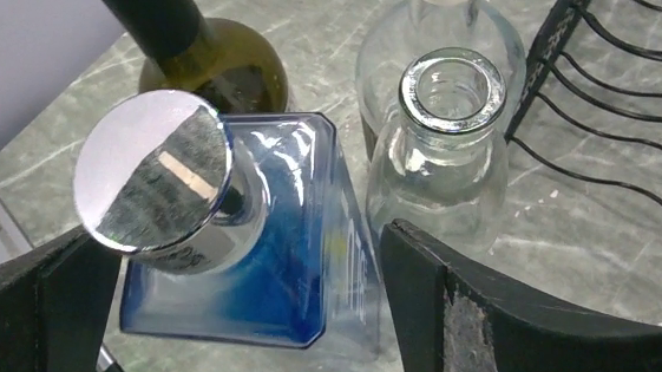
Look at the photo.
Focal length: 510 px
**Question:** distance gripper fingertips→the blue bottle at (214, 193) in millimetres? Roughly is fine. Don't use digits.
**Answer:** fifty-nine millimetres

